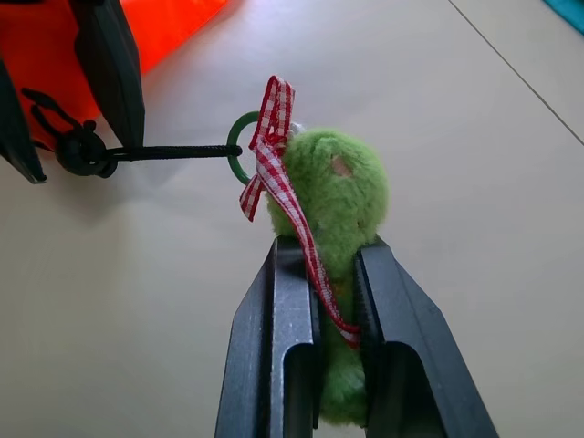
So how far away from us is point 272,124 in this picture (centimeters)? ~8.0 cm
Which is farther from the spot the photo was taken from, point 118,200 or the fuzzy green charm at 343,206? point 118,200
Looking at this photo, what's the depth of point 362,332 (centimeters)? ~6.7 cm
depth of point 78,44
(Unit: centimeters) ~13.5 cm
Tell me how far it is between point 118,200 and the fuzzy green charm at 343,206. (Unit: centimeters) ~10.8 cm
